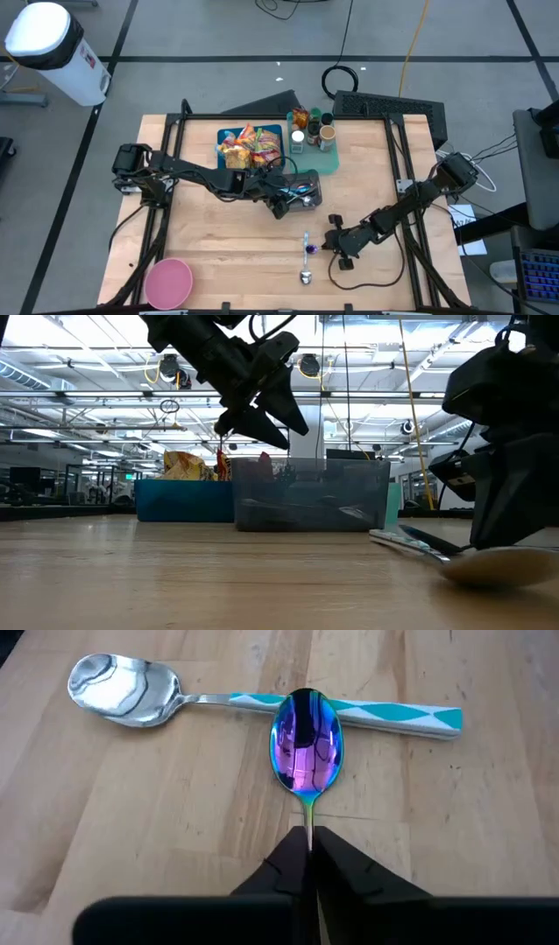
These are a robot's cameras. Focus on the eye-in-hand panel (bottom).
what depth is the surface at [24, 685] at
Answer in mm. 105 mm
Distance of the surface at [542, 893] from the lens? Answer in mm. 72 mm
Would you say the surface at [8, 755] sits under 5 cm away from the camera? no
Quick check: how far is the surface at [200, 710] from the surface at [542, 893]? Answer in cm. 11.3 cm
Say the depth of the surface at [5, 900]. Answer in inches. 3.3 in
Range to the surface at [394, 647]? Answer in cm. 9.6 cm
